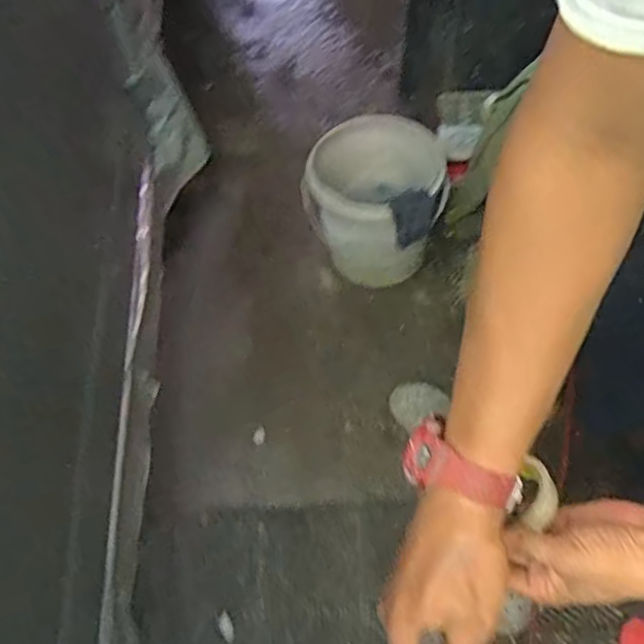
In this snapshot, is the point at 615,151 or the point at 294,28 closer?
the point at 615,151

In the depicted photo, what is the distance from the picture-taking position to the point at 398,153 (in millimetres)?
1409

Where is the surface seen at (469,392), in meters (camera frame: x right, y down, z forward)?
(0.092, 0.044, 0.371)

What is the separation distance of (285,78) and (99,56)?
71.7 cm

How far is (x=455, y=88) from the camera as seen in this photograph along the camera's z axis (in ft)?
4.733

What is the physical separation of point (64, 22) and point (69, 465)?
817 mm

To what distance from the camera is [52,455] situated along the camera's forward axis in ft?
3.697

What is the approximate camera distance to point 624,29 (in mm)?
265

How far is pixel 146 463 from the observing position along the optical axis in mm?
1237

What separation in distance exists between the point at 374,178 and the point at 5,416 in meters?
0.901

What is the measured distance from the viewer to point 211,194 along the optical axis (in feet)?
5.255

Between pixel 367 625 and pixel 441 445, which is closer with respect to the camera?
pixel 441 445

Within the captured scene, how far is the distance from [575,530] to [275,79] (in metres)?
1.701

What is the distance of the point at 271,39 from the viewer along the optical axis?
6.320 ft

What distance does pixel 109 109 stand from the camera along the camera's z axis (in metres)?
1.332

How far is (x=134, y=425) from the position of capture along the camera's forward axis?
121.1 cm

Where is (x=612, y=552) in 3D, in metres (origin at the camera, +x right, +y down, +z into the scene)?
(0.209, 0.166, 0.417)

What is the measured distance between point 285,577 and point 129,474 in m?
0.369

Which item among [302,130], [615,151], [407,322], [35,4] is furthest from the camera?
[302,130]

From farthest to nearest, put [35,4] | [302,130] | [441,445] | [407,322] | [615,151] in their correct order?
[302,130], [407,322], [35,4], [441,445], [615,151]

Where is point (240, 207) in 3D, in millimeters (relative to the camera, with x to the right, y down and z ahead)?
(-213, -304, 1659)

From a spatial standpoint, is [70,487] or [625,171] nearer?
[625,171]

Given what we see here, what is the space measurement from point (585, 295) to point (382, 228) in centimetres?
95.6
